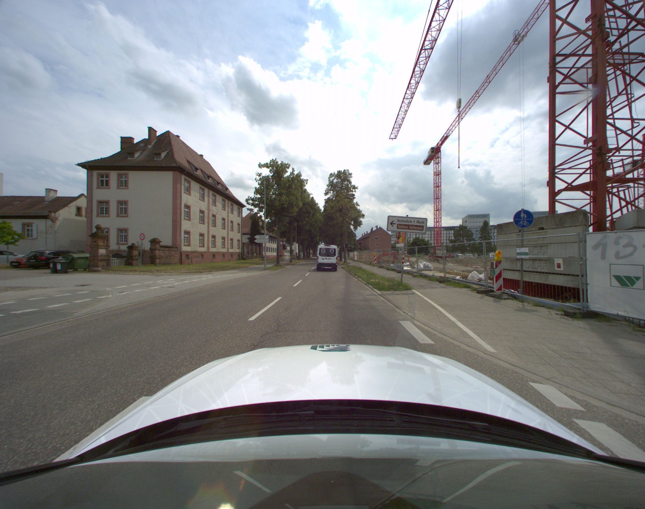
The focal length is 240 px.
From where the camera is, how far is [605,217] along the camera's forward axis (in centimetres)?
847

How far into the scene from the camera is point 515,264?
10261 mm

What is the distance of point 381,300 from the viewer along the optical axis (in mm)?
8225

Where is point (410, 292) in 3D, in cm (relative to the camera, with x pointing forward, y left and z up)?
(968, -337, -158)

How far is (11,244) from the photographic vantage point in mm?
23905

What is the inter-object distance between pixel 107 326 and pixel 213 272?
15.8 m

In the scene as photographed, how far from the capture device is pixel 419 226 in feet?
35.6

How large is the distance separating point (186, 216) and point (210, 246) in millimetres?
7403

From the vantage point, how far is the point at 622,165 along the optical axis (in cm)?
935

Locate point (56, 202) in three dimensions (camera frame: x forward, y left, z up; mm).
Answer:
(31190, 34939, 6437)

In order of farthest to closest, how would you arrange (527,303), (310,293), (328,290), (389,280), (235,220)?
1. (235,220)
2. (389,280)
3. (328,290)
4. (310,293)
5. (527,303)

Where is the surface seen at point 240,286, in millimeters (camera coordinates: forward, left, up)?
(11362, 4062, -1579)

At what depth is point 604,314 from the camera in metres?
5.47

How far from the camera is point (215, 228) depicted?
1544 inches

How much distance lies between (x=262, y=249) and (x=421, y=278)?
2342 inches

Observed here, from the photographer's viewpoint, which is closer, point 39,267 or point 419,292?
point 419,292

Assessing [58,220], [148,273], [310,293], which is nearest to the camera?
[310,293]

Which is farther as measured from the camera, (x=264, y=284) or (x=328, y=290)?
(x=264, y=284)

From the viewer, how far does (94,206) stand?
28809 millimetres

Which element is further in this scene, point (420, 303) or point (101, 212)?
point (101, 212)

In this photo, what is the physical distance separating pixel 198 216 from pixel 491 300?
35603 millimetres

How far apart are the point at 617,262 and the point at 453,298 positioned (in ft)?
12.8

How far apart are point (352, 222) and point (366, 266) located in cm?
1404
